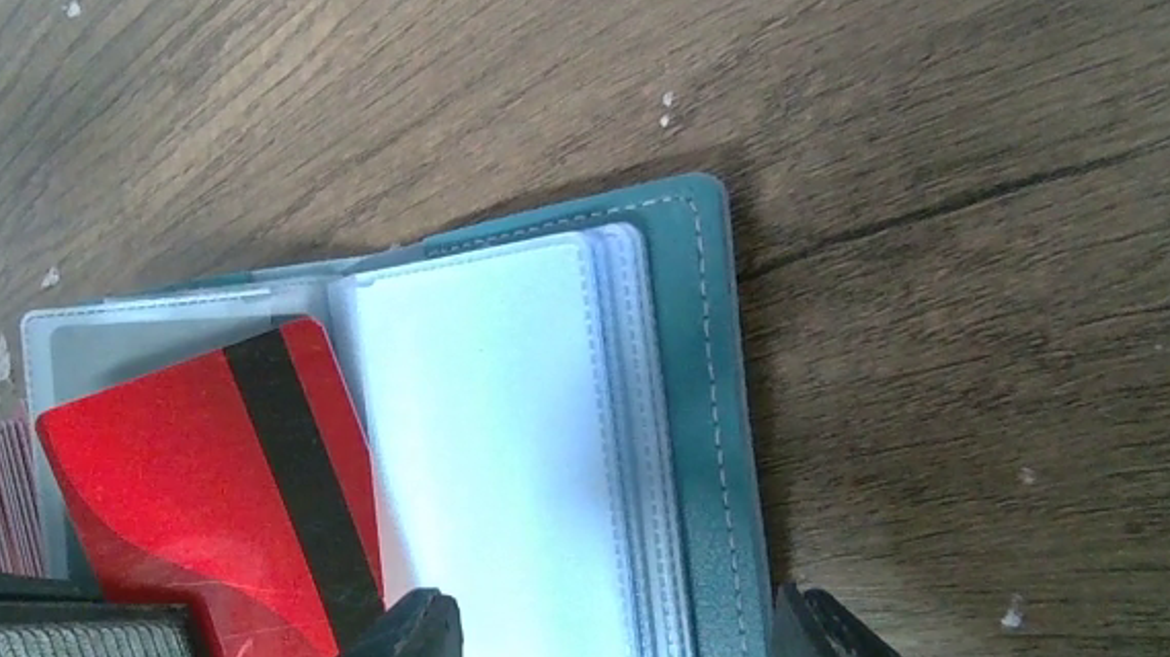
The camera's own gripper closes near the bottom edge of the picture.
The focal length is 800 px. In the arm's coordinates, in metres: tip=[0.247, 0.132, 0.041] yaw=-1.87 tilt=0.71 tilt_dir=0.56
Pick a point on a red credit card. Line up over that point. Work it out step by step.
Red credit card: pixel (218, 483)
Going straight down, the gripper lands at: (696, 594)
Error right in the picture ≈ -0.084 m
Error up in the picture ≈ 0.011 m
Picture right, in the arm's axes = (cos(yaw), sin(yaw)) = (cos(-1.87), sin(-1.87)) = (-0.295, -0.956)
Picture up, in the arm's axes = (-sin(yaw), cos(yaw)) = (0.956, -0.295)
Move = error right × picture right + error up × picture up = -0.084 × (-0.295, -0.956) + 0.011 × (0.956, -0.295) = (0.035, 0.077) m
Goal = tip + move = (0.247, 0.132) + (0.035, 0.077) = (0.282, 0.209) m
Distance to move = √(0.035² + 0.077²) = 0.085 m
Lined up before moving (within 0.02 m)? 0.085 ≥ 0.02, so no
